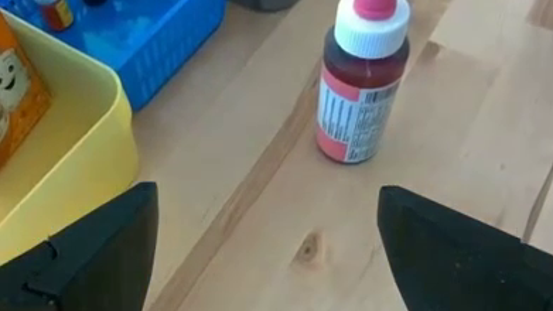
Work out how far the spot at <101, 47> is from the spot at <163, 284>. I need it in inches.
6.5
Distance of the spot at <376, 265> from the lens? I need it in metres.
0.225
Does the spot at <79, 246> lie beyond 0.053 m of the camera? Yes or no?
yes
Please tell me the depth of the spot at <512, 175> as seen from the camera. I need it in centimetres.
24.6
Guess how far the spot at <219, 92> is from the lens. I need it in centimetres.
27.5
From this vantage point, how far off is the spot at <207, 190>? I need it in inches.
9.6
